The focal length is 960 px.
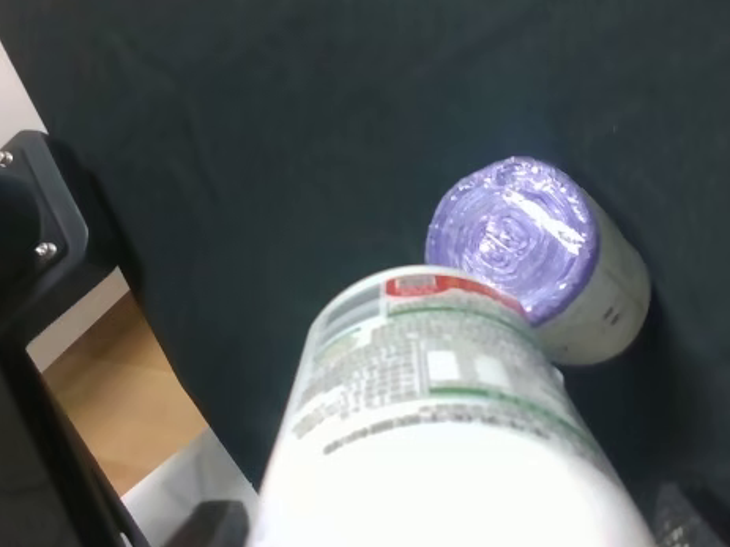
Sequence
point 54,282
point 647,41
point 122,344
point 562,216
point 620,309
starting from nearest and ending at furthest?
point 562,216, point 620,309, point 647,41, point 54,282, point 122,344

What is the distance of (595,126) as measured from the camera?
0.457 meters

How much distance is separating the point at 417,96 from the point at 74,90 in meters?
0.234

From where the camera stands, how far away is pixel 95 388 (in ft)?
5.227

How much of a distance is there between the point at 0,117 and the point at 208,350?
42.77 inches

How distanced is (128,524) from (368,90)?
0.285m

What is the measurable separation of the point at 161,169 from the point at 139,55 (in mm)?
78

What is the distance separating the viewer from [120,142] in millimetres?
587

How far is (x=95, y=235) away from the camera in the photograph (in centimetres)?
53.4

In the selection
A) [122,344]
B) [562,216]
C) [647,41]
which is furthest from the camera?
[122,344]

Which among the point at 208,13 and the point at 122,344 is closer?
the point at 208,13

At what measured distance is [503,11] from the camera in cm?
49.3

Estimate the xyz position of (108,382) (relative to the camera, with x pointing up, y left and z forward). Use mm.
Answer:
(-176, 414, 1584)

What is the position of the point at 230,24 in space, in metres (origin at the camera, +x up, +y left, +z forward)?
(0.145, 0.078, 0.570)

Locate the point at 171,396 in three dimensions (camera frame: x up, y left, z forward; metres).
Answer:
(-0.193, 0.302, 1.522)

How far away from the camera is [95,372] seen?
1.599 metres

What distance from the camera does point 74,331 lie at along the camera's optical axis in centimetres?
160.8

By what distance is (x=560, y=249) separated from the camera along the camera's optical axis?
1.066ft

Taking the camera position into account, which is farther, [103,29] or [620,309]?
[103,29]

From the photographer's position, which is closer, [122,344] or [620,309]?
[620,309]

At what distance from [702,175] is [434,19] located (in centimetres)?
16.7

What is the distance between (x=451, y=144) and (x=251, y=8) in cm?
15.9

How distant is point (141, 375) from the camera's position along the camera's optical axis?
5.107 feet
